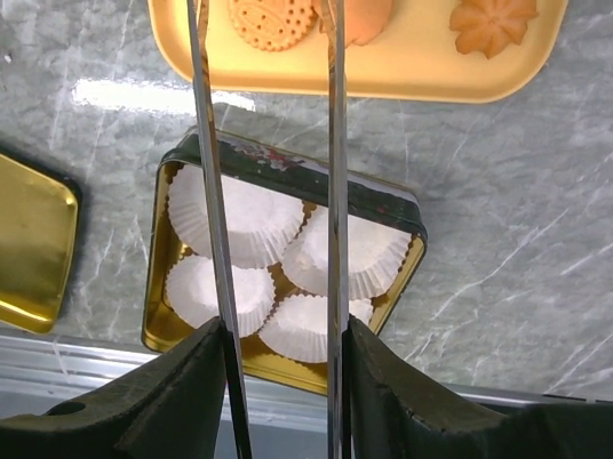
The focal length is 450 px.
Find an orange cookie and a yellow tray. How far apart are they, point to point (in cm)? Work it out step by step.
Orange cookie: pixel (271, 25), depth ≈ 24.6 cm
Yellow tray: pixel (411, 62), depth ≈ 26.1 cm
Offset in the image plane ≈ 8.2 cm
Depth offset = 26.1 - 24.6 = 1.5 cm
Total distance = √(offset in the image plane² + depth offset²) = √(8.2² + 1.5²) = 8.3 cm
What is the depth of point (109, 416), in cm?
6.8
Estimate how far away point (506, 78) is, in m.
0.258
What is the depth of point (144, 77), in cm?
28.3
